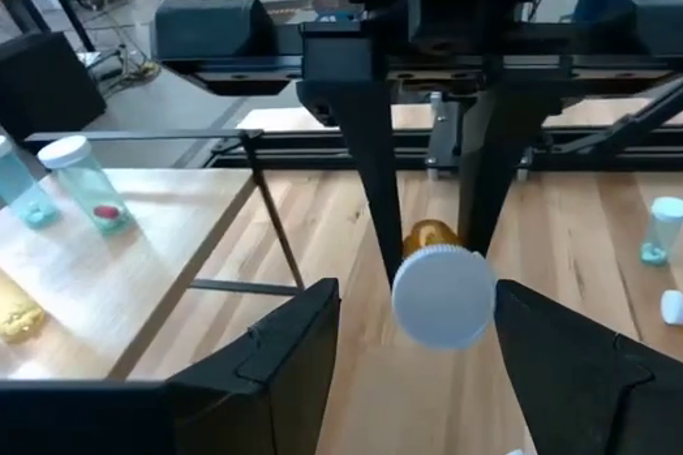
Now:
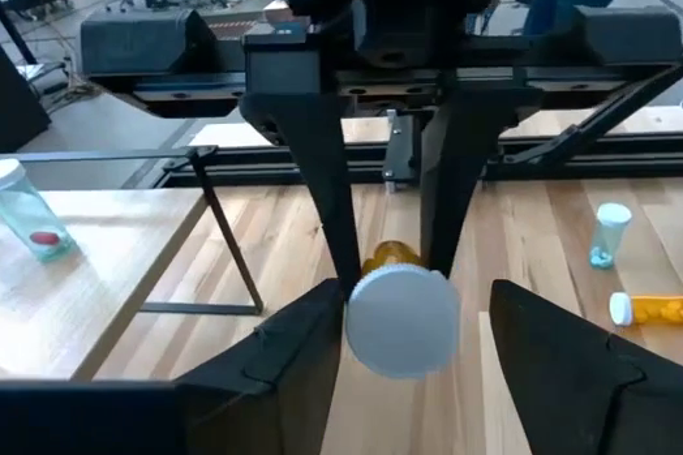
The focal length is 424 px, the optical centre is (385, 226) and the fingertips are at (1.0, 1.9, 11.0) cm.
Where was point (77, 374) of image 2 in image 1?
[132, 343]
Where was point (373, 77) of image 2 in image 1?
[421, 62]
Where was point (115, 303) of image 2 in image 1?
[168, 276]
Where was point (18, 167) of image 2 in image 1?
[85, 143]
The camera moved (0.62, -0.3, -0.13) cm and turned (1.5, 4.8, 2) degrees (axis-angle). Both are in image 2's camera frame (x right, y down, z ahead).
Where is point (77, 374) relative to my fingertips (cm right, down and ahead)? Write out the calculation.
In image 1: (132, 343)
Lens distortion: small, but the shift is too small to rely on once the turn is undone
Depth ~ 20.1 cm
Right of the camera ~ -14.8 cm
Down from the camera ~ 7.1 cm
From the fingertips = (right, down, depth) - fingertips = (-14.8, 7.1, 20.1) - (1.0, 1.9, 11.0) = (-15.8, 5.2, 9.1) cm
Would the fingertips close on that exact spot? no
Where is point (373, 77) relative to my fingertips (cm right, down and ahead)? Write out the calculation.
In image 1: (421, 62)
Lens distortion: small
Without the rotation = (421, 62) rotated by (-1.5, -4.8, -2) degrees = (380, 75)
Shift in x = 380 - 373 = 7 px, too small to triangulate
Depth ~ 13.6 cm
Right of the camera = (x - centre x) * depth / focal length = (373 - 385) * 13.6 / 424 = -0.4 cm
Down from the camera = (y - centre y) * depth / focal length = (77 - 226) * 13.6 / 424 = -4.8 cm
From the fingertips = (right, down, depth) - fingertips = (-0.4, -4.8, 13.6) - (1.0, 1.9, 11.0) = (-1.4, -6.7, 2.6) cm
Would the fingertips close on that exact spot? no
